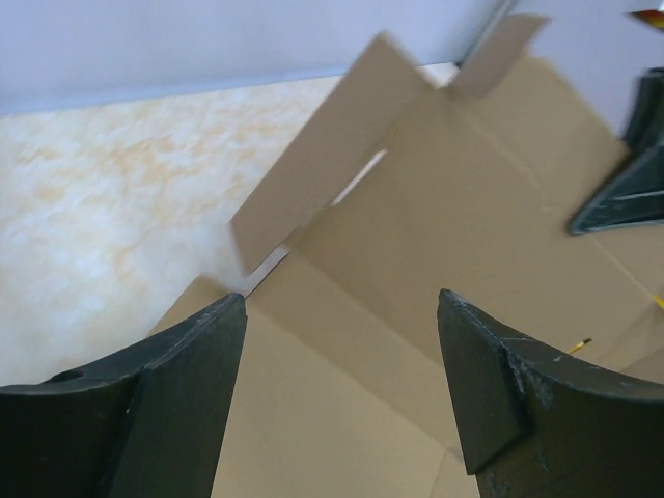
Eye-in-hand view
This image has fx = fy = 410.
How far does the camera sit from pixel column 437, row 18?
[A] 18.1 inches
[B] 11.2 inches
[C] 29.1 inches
C
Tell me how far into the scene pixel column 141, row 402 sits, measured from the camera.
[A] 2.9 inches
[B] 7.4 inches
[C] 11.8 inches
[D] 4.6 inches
A
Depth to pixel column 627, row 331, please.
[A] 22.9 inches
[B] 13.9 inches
B
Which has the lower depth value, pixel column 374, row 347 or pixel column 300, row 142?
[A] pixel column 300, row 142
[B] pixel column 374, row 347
A
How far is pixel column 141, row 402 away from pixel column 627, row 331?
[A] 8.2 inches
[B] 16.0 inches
B
